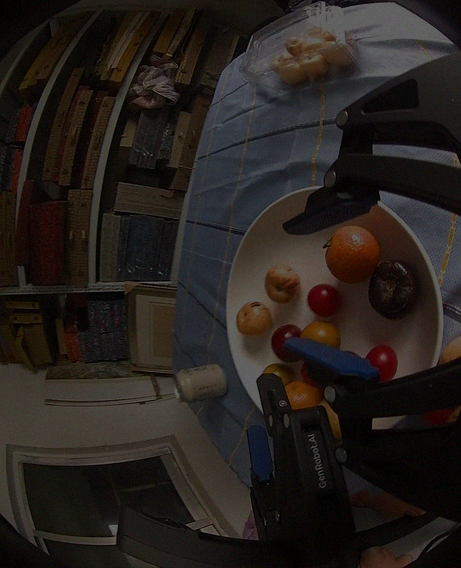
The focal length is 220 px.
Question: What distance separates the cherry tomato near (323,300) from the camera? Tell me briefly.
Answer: Somewhere near 17.9 cm.

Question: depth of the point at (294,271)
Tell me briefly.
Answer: Close to 21.7 cm.

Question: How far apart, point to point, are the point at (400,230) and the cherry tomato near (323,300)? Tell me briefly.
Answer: About 9.1 cm.

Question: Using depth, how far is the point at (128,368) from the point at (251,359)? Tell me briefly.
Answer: Looks like 146.6 cm.

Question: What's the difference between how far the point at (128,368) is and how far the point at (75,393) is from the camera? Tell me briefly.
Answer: Just about 37.8 cm.

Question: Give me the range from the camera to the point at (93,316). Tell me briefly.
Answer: Around 120.3 cm.

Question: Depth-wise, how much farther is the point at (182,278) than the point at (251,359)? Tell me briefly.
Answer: The gap is 28.1 cm.

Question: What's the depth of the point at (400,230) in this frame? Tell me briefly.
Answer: It's about 11.4 cm away.

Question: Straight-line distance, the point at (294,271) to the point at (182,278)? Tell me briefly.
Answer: They're about 39.1 cm apart.

